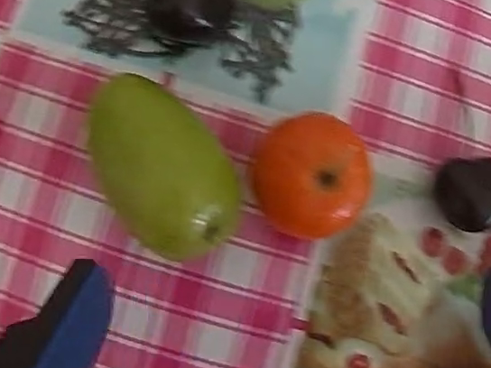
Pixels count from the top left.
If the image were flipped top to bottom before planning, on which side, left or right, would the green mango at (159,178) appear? left
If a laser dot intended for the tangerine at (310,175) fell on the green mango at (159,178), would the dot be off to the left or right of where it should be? left
